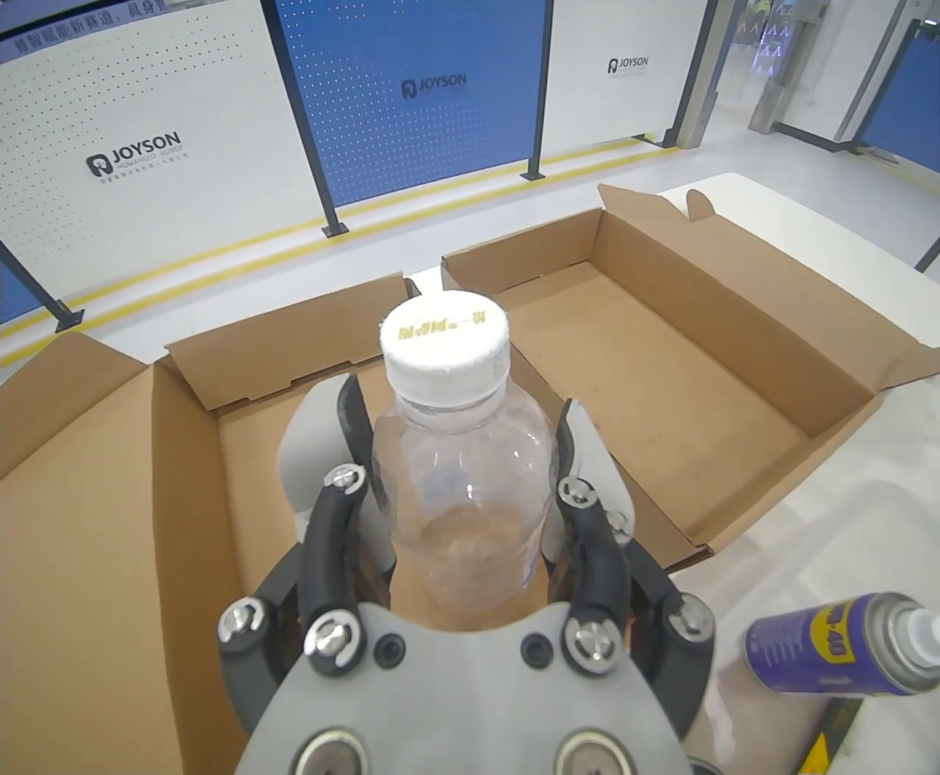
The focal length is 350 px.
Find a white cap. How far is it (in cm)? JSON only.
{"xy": [445, 346], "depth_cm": 8.8}
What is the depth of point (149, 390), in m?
0.250
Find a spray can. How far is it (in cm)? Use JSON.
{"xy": [814, 657], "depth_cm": 15.2}
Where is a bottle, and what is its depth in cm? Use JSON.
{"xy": [465, 464], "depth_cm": 10.2}
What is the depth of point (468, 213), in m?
2.165
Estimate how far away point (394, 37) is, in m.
1.612
